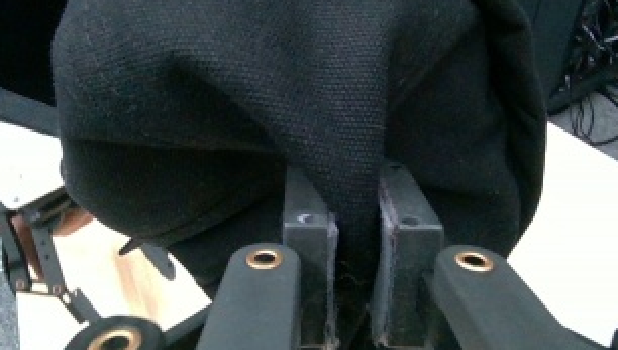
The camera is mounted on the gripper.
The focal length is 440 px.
The range from the camera to the fabric @ 305,85 is 3.0 inches.
A straight line from the fabric @ 305,85 to the spot at 287,282 would be 1.3 inches long.
The depth of the spot at 89,251 is 18.2 inches.
Given the spot at 132,257 and the spot at 239,92, the farther one from the lens is the spot at 132,257.
